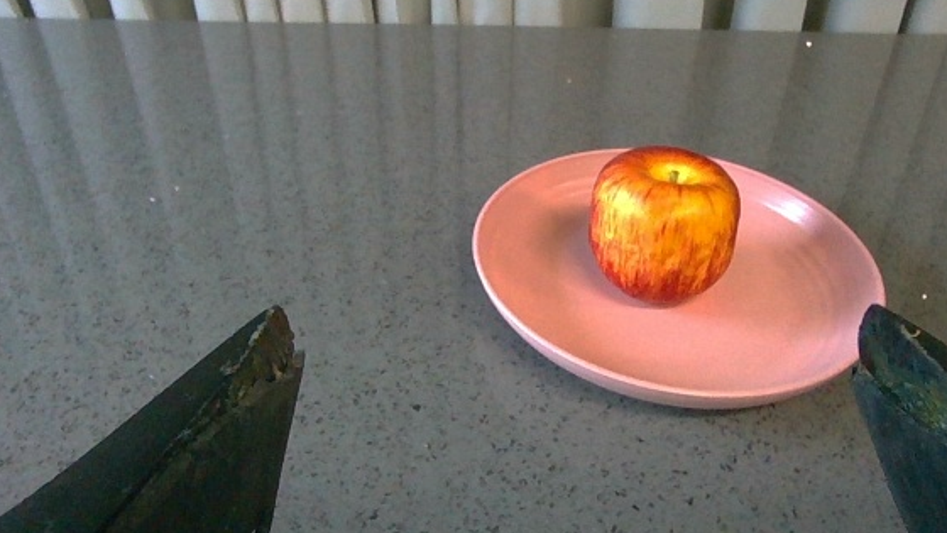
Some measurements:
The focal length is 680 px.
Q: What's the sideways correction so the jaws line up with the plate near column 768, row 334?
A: In the left-right direction, the plate is displaced from the claw by 4.5 in to the right.
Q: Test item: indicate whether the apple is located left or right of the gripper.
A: Relative to the end effector, the apple falls on the right.
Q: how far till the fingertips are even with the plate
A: Depth-wise, along the approach, the plate lies in front of the fingers by 6.1 in.
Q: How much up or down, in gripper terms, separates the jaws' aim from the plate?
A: In the wrist view, the vertical jog that puts the tool tip in line with the plate is 6.0 in down.
